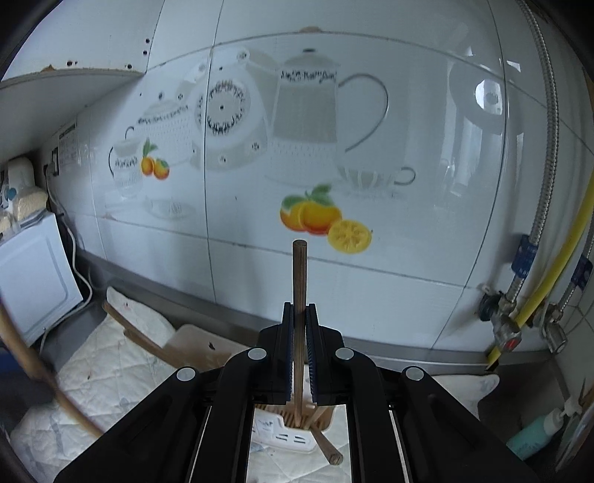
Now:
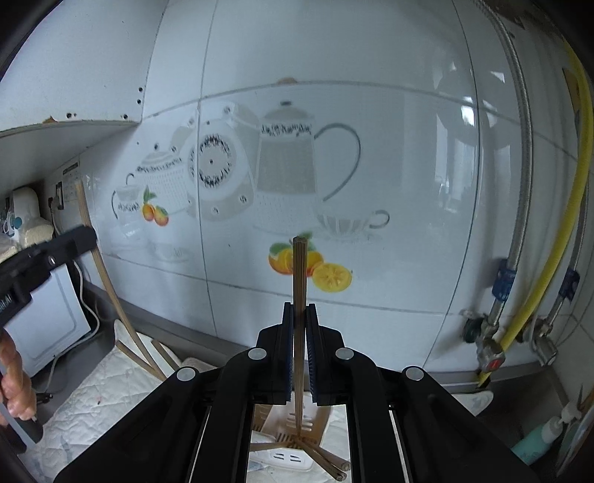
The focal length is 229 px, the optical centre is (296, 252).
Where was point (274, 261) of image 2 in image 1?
[286, 216]
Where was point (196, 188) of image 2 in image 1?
[202, 137]
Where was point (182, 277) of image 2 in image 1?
[181, 236]
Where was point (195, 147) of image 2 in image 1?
[204, 93]
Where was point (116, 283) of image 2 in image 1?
[110, 247]
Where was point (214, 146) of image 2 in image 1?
[225, 92]
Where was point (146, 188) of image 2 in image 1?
[146, 140]
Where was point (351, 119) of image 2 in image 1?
[378, 71]
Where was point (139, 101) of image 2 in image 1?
[145, 52]
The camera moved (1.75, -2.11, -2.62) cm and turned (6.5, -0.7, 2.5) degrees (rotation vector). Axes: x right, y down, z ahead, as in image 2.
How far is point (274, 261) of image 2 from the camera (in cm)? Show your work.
Match in image 1: (286, 216)
Lens distortion: small
Corrected for the turn = (286, 216) rotated by (-6.5, 0.7, -2.5) degrees = (288, 243)
Disparity in y = 243 - 261 = -18 px
Pixels from centre = 243 - 252 = -9 px
Depth = (focal length * move down - pixels from centre * move ahead) / disparity = (229 * (-2.11) - (-9) * (-2.62)) / (-18) = (-483.19 - 23.58) / (-18) = -506.77 / (-18) = 28.2 cm
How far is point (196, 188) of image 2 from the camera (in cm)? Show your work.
Match in image 1: (202, 137)
Lens distortion: too large to triangulate
Depth: about 26.8 cm
